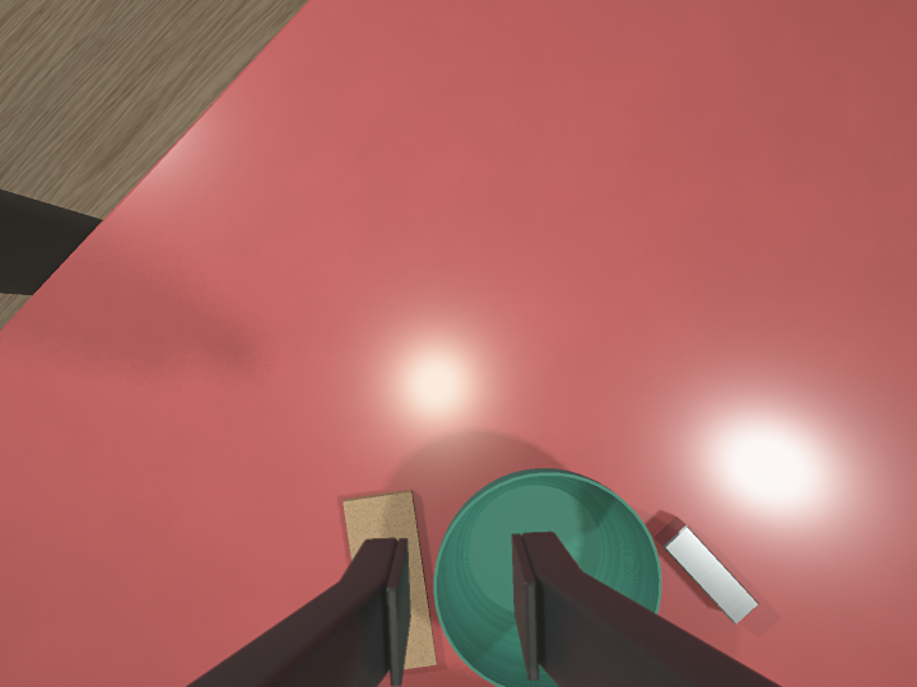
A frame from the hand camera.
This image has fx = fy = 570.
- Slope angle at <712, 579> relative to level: 0 degrees
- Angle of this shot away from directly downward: 2 degrees
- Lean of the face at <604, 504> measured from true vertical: 28 degrees
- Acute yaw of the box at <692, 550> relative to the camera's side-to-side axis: 47 degrees
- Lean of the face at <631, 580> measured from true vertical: 24 degrees
